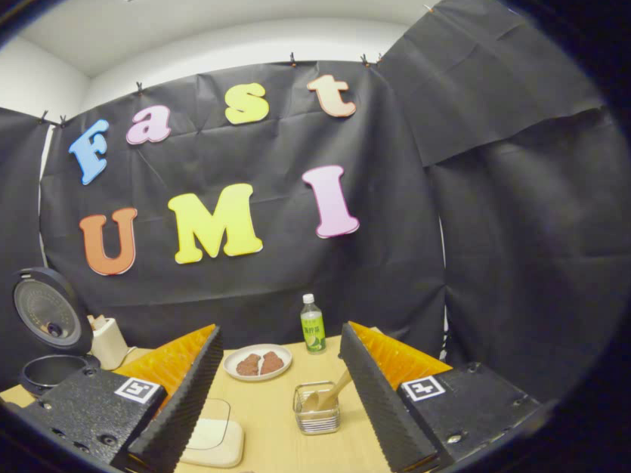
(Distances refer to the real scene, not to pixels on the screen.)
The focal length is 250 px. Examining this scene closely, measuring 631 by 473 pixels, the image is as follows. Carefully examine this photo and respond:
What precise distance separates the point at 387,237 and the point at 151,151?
113.2 cm

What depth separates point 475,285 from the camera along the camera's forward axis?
803 mm

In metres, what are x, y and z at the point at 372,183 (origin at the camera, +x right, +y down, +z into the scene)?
(0.247, -0.253, 1.001)

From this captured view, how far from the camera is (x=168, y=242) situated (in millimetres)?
870

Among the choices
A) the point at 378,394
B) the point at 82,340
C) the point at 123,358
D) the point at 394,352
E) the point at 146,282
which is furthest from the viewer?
the point at 146,282

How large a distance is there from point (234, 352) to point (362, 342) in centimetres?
70.5

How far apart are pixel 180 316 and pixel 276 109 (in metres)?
1.12

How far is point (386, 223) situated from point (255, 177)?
586 millimetres

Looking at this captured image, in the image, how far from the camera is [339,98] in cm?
99.5

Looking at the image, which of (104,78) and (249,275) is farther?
(104,78)

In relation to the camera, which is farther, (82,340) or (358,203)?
(358,203)

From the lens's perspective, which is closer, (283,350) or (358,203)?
(283,350)

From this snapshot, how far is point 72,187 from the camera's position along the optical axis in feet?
2.48

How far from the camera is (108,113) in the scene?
81.5 centimetres

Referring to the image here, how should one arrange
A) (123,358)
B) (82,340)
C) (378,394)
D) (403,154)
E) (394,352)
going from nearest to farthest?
(378,394) < (394,352) < (82,340) < (123,358) < (403,154)

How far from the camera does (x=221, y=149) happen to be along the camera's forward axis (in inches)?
36.59

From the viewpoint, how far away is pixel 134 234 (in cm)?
83.3

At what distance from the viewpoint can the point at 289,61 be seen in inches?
38.69

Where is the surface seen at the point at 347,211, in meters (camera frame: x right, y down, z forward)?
(0.129, -0.110, 0.969)

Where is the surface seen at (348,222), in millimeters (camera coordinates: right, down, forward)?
(134, -62, 967)

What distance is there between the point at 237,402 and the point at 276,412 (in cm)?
10.8

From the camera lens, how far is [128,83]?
101.5cm

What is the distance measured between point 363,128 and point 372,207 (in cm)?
40.2
